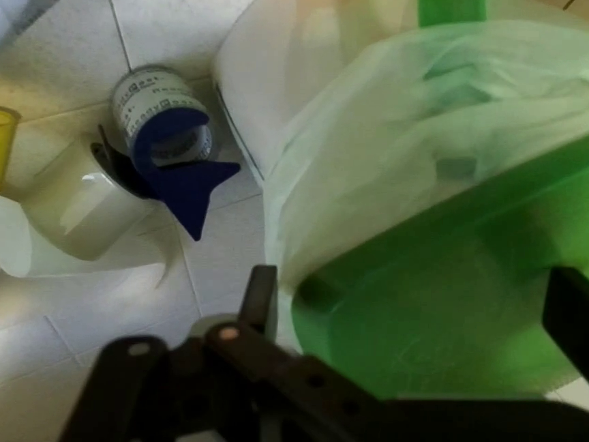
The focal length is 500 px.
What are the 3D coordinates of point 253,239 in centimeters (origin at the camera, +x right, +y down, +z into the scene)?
(-3.4, 1.5, 42.1)

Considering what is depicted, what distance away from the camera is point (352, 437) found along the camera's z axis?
0.07 meters

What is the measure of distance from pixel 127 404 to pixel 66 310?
320mm

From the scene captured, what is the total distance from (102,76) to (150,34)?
0.04m

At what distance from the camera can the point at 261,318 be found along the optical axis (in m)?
0.13

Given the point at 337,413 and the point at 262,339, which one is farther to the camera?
the point at 262,339

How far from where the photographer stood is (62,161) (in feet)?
0.91

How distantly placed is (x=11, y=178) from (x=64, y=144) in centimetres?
3.5

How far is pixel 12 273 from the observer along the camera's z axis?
0.24 metres

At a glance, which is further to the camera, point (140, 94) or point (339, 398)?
point (140, 94)

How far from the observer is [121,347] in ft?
0.35

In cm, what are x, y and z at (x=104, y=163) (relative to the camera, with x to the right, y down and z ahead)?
(-10.2, -3.1, 27.4)

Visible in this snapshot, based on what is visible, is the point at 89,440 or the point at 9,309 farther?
the point at 9,309

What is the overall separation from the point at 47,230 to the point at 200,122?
0.328 ft

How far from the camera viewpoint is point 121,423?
0.284 feet

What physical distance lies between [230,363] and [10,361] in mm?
355

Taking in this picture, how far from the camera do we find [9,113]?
272 mm

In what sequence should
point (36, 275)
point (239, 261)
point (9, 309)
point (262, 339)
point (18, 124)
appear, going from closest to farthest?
1. point (262, 339)
2. point (36, 275)
3. point (18, 124)
4. point (9, 309)
5. point (239, 261)

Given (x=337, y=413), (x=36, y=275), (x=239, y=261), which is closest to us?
(x=337, y=413)

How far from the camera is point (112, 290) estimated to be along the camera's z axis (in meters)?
0.39

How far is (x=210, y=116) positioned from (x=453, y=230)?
0.583 feet

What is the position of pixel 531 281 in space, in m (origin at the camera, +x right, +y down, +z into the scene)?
(0.075, 0.019, 0.156)

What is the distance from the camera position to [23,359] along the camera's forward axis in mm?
392
